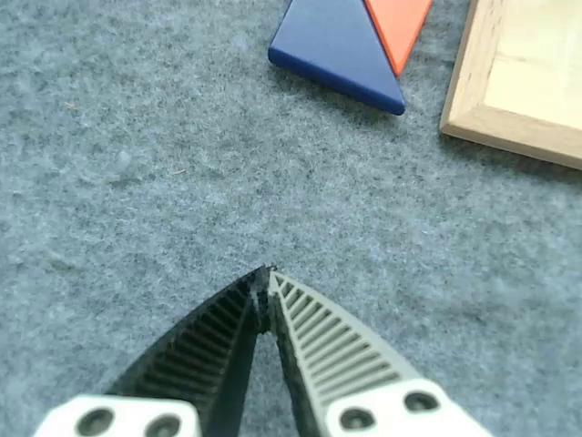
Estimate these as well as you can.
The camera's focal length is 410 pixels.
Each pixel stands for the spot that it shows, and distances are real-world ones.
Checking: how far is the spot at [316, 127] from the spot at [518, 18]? 7 cm.
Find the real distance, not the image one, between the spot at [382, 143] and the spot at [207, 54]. 7 cm.
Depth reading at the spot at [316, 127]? 14 cm.
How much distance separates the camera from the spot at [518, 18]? 14 cm.
